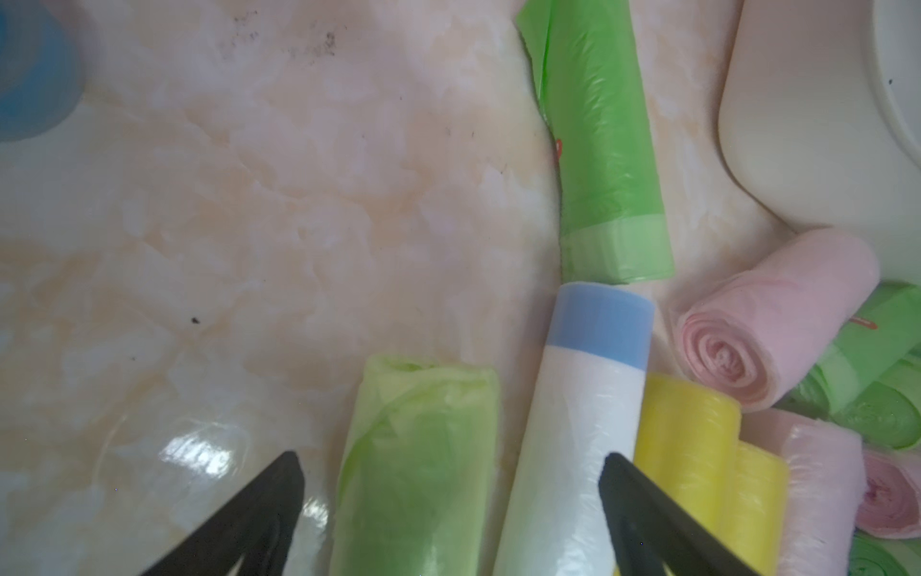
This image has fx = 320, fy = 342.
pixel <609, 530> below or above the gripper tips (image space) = Below
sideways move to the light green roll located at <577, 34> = 0.06 meters to the right
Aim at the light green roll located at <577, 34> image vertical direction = Up
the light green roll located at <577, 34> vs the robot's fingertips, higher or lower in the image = Higher
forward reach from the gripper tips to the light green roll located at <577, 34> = 0.12 meters
